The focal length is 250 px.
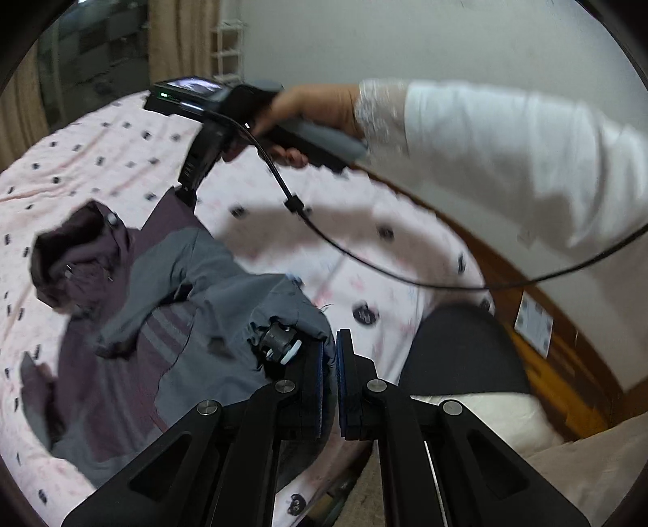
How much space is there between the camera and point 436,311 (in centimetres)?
28.5

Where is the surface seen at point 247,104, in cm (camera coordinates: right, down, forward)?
(-5.5, -11.7, 14.9)

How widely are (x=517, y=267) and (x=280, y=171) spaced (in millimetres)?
1220

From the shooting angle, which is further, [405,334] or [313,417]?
[405,334]

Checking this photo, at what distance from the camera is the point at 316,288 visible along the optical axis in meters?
0.299

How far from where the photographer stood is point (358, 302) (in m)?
0.293

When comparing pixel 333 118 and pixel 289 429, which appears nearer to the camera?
pixel 289 429

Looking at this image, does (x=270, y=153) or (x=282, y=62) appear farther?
(x=282, y=62)

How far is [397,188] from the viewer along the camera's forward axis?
1.268 m

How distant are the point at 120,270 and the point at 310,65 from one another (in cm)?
148.5

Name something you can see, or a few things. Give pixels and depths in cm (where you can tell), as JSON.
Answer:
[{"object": "pink patterned bedspread", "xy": [364, 251], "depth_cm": 33.4}, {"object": "dark cushion", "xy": [462, 348]}]

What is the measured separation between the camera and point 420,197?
47.37 inches

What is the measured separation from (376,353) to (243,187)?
1.192ft

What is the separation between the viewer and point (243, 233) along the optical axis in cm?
35.7

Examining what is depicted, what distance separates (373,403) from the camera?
0.067m

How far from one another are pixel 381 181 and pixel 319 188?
992 millimetres

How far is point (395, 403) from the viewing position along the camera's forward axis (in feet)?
0.203

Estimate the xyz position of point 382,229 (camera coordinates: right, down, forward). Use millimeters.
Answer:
(88, -51, 366)
